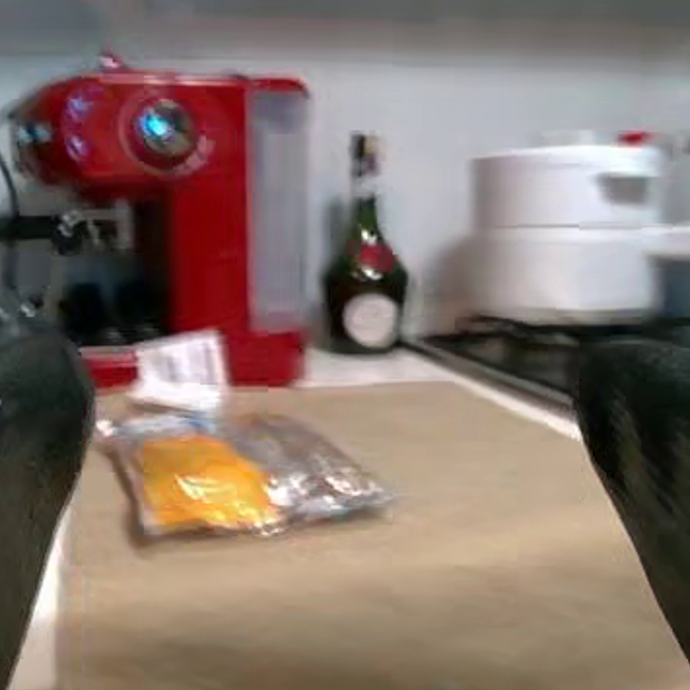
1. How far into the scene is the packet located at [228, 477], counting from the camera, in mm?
410 mm
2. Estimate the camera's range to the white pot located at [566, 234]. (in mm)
766 mm
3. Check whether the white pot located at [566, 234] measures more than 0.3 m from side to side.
No
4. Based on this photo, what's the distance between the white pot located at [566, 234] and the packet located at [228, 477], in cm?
49.7 cm
